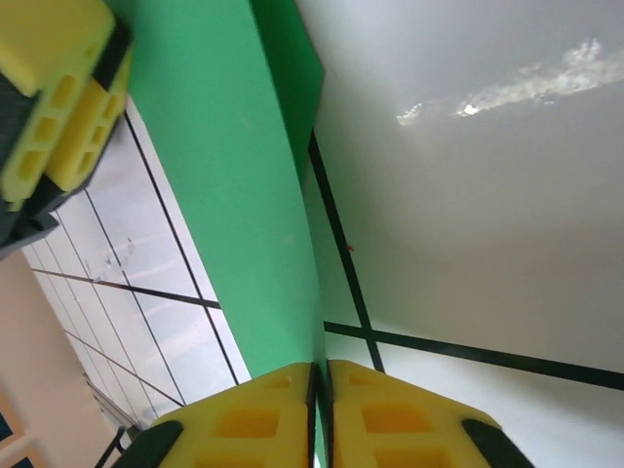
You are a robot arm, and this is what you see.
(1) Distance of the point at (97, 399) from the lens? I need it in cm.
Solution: Roughly 62.2 cm.
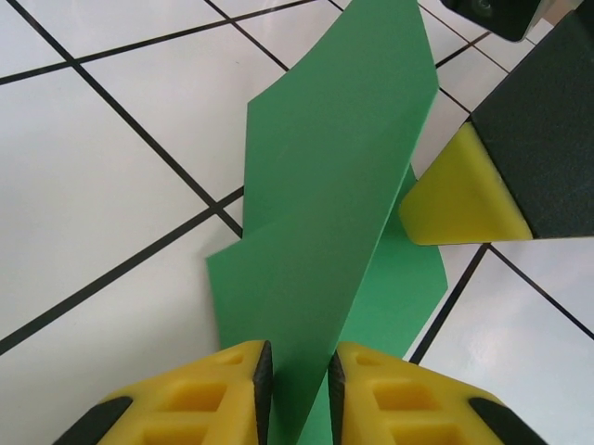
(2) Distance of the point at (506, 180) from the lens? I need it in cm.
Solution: Roughly 9.4 cm.
